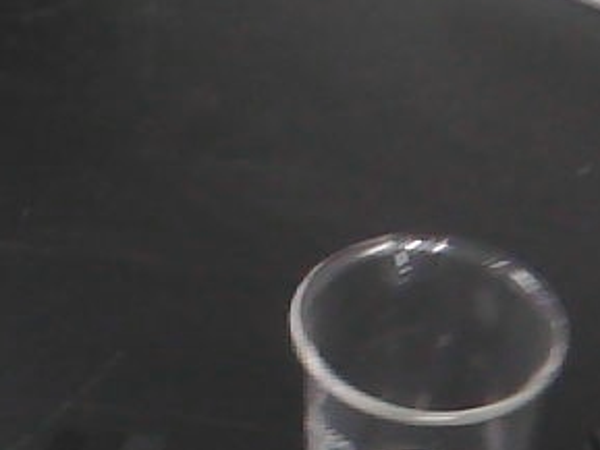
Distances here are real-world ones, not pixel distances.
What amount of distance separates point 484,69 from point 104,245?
198mm

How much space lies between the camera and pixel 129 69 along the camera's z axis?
0.462 meters

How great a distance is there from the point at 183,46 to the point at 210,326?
187 mm

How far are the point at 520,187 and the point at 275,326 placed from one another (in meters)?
0.120

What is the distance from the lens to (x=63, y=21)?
19.53 inches

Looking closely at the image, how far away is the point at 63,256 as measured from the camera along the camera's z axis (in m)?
0.359

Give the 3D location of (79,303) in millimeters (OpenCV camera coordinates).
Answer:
(-71, 26, 340)

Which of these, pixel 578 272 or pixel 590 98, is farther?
pixel 590 98

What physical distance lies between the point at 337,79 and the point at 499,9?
110 mm

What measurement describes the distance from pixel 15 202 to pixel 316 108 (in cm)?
12.8

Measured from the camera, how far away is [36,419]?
30.1cm

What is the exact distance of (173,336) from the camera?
0.327 metres

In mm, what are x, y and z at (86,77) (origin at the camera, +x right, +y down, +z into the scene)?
(-92, -64, 455)

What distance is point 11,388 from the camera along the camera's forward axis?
0.311m

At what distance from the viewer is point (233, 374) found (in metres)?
0.314

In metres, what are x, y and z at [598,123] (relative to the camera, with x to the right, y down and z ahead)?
(0.127, -0.043, 0.428)

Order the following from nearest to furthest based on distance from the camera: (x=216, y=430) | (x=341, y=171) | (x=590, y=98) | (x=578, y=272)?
(x=216, y=430)
(x=578, y=272)
(x=341, y=171)
(x=590, y=98)

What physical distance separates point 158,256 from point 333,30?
7.14 inches

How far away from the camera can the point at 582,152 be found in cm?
41.0

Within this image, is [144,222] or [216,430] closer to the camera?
[216,430]

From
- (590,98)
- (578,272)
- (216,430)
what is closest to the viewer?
(216,430)

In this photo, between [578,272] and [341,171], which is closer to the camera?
[578,272]

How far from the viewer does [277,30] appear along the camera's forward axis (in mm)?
490
